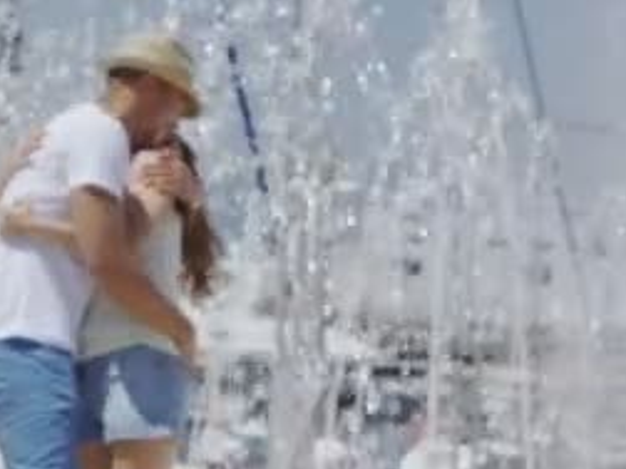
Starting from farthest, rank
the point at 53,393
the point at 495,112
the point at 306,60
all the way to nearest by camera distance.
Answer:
the point at 306,60 → the point at 495,112 → the point at 53,393

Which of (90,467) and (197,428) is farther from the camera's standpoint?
(197,428)

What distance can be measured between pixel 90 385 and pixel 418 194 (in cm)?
1007

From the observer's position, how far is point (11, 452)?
16.2 feet

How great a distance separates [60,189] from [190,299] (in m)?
0.60

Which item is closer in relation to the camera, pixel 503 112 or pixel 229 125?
pixel 503 112

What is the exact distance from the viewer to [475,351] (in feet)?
53.2

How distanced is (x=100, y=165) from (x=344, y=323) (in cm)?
1053

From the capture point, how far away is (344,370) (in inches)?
575

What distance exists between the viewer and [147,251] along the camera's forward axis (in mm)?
5103

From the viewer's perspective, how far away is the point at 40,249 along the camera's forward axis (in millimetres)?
5014

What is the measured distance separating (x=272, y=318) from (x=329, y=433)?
943mm

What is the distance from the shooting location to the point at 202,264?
5.38 m

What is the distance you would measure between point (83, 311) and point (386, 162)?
8.89m

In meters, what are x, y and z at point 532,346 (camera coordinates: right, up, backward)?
(1.15, -0.59, -16.15)

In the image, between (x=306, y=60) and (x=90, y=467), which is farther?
(x=306, y=60)

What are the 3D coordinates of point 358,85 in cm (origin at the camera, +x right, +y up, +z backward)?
(21, 68, -1398)

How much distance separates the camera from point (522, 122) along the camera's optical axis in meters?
13.6

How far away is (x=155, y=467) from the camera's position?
16.6ft

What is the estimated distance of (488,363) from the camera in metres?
17.0

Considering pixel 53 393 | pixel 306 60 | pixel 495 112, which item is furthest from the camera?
pixel 306 60

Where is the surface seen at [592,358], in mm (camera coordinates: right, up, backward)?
(1267, -564, -14002)

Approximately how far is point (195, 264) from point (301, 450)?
7650 mm
